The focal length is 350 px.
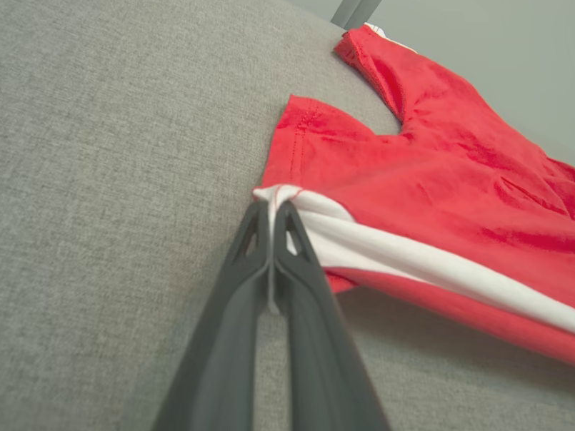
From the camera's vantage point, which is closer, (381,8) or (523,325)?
(523,325)

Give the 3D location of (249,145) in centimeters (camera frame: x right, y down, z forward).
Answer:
(-1.9, -3.7, 17.9)

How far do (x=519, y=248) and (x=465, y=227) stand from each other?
5.0 centimetres

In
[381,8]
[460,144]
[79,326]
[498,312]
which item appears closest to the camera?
[79,326]

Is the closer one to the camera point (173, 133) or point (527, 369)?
point (173, 133)

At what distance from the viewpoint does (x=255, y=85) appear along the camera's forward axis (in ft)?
0.69

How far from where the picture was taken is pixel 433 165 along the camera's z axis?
0.705 ft

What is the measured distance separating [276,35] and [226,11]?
4.2 centimetres

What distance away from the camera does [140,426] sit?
4.11 inches

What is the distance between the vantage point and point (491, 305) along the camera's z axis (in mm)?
156

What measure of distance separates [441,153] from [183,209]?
17.2 cm

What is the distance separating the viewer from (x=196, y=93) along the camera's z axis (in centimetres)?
18.1

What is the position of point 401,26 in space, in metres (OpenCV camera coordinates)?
(0.230, -0.379, 0.684)

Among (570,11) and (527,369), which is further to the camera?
(570,11)

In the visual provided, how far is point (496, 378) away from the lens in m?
0.18

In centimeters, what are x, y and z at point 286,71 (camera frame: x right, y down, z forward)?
(0.0, -10.0, 23.6)

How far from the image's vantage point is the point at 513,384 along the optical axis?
184mm

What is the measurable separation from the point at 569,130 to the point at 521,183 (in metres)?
0.86

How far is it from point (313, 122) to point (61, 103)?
13.1 cm

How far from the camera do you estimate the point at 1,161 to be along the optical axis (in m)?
0.12

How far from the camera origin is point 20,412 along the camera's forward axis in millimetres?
91

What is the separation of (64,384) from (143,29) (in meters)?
0.18

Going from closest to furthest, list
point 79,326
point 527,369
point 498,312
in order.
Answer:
point 79,326
point 498,312
point 527,369
